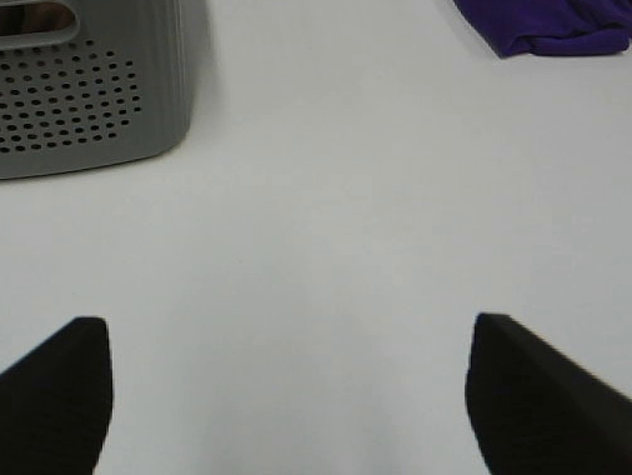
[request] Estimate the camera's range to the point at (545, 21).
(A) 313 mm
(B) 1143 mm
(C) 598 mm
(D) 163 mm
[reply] (C)
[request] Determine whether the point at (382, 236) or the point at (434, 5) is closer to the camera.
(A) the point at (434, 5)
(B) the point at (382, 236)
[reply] (B)
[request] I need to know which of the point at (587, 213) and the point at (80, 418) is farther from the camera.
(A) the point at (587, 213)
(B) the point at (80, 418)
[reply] (A)
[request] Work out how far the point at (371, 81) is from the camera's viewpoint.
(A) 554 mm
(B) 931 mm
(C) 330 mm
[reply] (A)
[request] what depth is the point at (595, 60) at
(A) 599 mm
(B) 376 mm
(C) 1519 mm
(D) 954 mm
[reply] (A)
